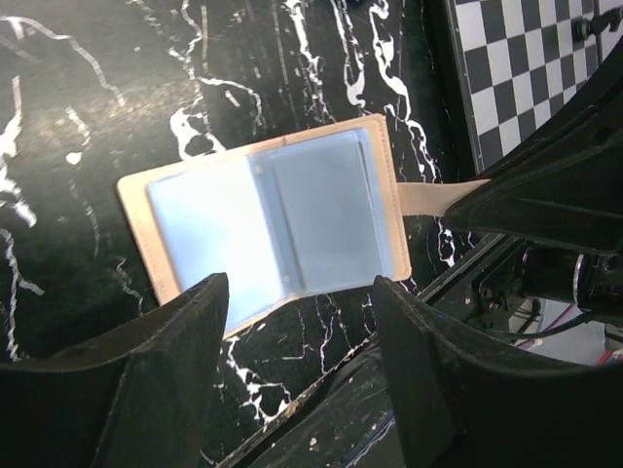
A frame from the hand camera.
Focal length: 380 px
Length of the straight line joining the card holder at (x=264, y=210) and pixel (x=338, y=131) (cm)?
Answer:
around 6.4 centimetres
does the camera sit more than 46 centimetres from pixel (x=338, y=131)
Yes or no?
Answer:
no
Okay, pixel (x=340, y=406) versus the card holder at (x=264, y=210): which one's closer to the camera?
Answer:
the card holder at (x=264, y=210)
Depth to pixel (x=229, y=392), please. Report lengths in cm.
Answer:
around 23.6 centimetres
